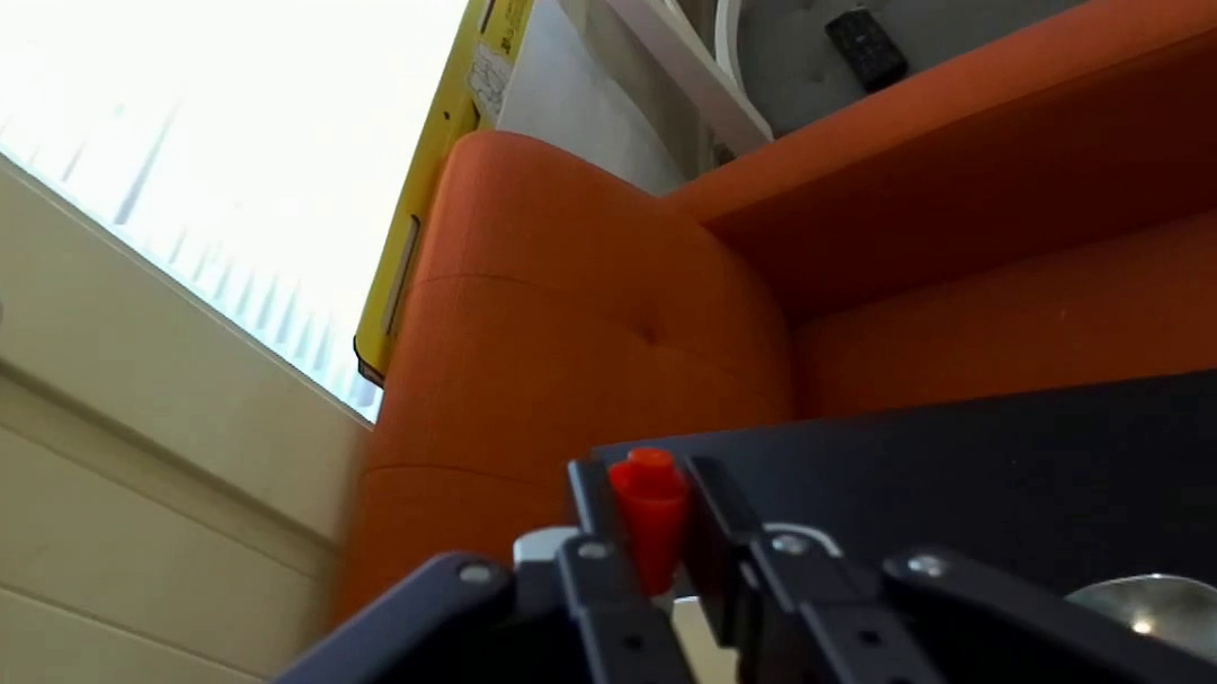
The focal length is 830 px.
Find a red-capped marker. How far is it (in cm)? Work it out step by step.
Pixel: (648, 482)
Edge pixels: (638, 447), (675, 569)
Span in pixels = sqrt((675 - 638)^2 + (569 - 447)^2) = 127 px
Physical span: about 2.5 cm
Depth = focal length * physical span / span in pixels = 830 * 2.5 / 127 = 16.3 cm
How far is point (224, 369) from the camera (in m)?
0.593
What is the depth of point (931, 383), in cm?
83.6
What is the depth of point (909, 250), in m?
0.862
